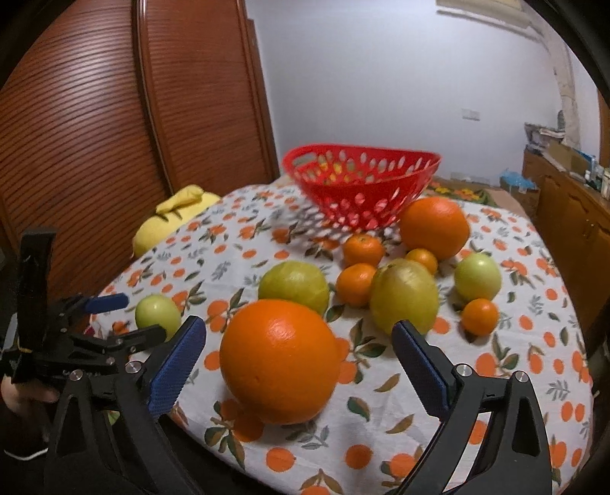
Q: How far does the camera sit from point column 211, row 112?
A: I'd say 91.7 cm.
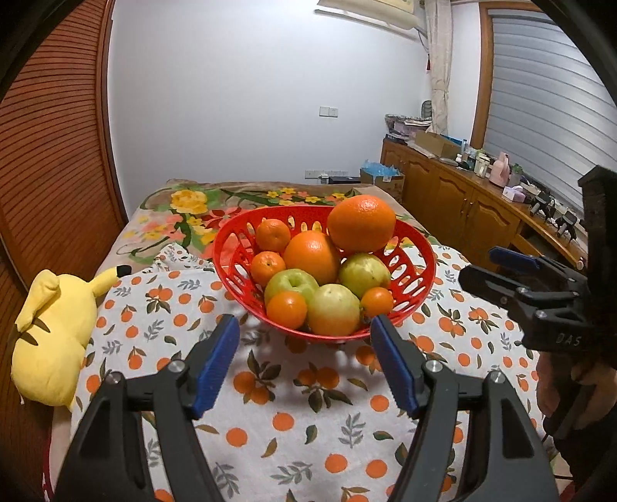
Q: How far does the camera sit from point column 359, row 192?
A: I'd say 134.9 cm.
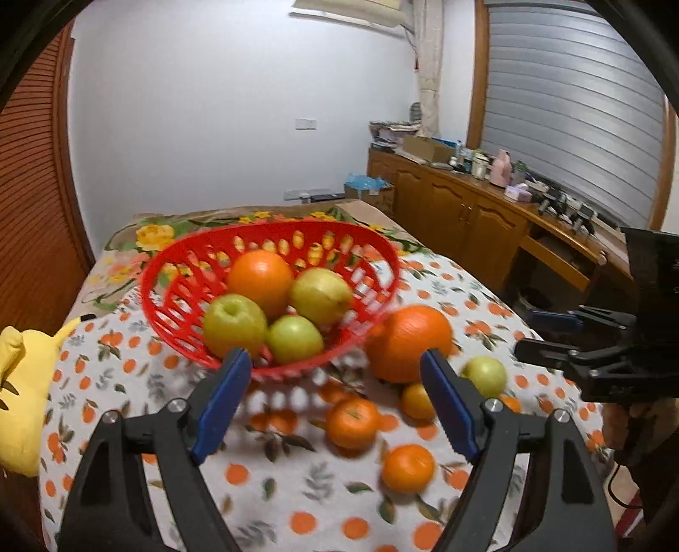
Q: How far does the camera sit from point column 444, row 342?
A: I'd say 21.2 cm.
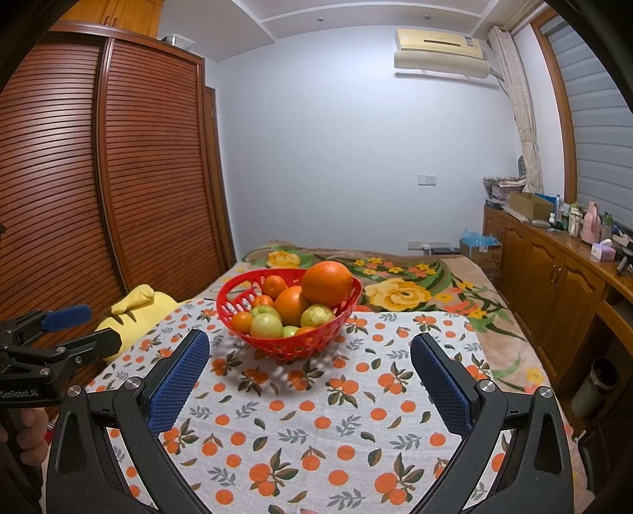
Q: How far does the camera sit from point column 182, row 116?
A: I'd say 100.4 cm.
